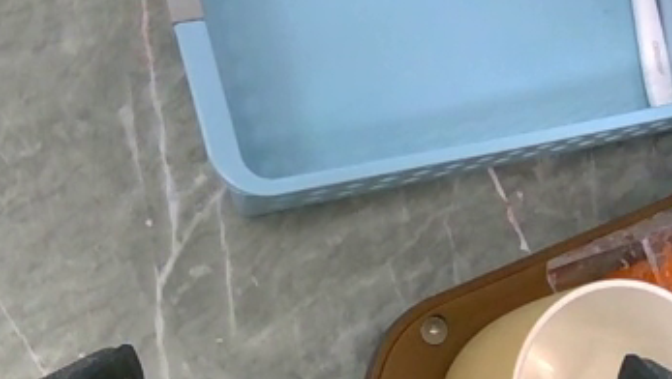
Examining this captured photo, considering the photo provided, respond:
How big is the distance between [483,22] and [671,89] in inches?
4.01

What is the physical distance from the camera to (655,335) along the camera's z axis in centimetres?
27.8

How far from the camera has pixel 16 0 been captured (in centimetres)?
37.4

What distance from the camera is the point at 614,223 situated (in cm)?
39.0

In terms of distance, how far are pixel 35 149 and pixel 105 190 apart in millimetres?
32

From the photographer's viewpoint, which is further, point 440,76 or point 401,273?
point 440,76

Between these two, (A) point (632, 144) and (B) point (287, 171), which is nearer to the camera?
(B) point (287, 171)

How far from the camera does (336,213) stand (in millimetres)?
379

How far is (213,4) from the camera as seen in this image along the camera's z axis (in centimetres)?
38.9

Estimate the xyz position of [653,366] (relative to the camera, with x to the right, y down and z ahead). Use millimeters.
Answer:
(52, 29, 130)

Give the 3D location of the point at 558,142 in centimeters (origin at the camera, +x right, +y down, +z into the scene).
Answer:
(8.7, -1.8, 32.2)

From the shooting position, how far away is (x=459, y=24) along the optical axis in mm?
411

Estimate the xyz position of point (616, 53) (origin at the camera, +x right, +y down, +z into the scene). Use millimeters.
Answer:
(144, -70, 425)

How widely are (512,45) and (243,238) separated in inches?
6.45

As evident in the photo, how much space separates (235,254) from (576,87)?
0.188 metres

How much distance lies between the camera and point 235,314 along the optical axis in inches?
14.15

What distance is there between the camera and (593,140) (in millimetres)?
369

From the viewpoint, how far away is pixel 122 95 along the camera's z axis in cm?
37.2

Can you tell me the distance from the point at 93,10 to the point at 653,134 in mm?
274

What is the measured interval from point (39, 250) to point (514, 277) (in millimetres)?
199
